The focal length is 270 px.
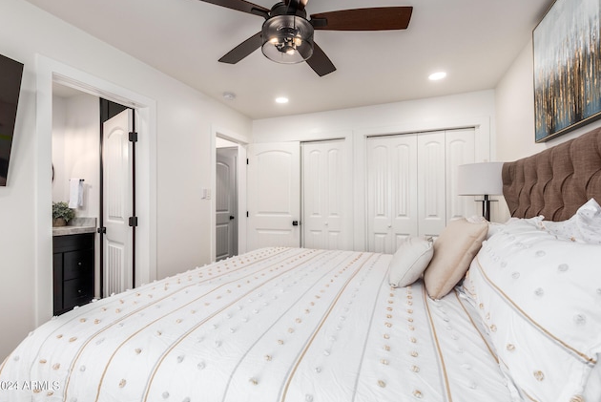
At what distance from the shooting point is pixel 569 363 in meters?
0.54

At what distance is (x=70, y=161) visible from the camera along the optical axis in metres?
3.32

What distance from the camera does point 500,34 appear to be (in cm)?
204

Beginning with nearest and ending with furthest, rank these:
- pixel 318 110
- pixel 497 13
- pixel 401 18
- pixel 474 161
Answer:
pixel 401 18 < pixel 497 13 < pixel 474 161 < pixel 318 110

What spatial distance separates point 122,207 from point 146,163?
48 centimetres

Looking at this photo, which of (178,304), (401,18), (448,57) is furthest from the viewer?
(448,57)

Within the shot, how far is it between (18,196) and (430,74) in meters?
3.37

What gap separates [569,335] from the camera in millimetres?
561

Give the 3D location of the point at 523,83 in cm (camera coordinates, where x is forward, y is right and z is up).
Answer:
(222, 179, 94)

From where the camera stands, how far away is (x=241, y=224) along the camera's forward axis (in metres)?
4.08

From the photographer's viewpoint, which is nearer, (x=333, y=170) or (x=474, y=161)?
(x=474, y=161)

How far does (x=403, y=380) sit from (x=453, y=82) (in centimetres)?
304

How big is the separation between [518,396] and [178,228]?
2.78 meters

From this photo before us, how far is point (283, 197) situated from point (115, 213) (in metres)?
2.00

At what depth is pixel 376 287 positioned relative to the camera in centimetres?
146

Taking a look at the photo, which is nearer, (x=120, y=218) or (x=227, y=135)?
(x=120, y=218)

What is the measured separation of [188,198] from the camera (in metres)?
2.92

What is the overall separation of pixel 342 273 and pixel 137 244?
1.91 meters

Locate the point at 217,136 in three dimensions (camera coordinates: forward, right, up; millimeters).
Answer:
(3445, -1040, 815)

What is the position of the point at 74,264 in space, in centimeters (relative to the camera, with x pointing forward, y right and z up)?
(294, -242, -69)

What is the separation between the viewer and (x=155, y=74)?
2.55m

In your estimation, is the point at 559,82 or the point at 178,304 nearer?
the point at 178,304

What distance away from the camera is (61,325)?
107 cm
